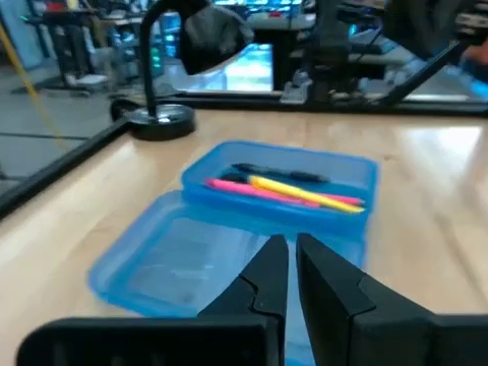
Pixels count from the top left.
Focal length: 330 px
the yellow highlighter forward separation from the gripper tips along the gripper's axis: 11.2 in
